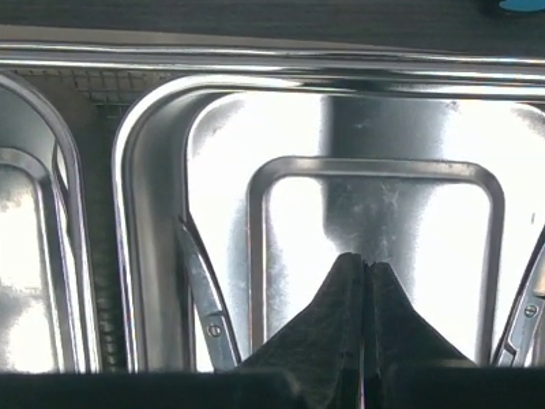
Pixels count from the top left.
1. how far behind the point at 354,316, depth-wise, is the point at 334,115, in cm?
11.3 cm.
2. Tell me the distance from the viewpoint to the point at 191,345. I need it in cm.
23.9 cm.
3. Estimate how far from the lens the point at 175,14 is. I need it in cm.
21.6 cm.
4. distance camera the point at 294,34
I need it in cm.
21.1 cm.
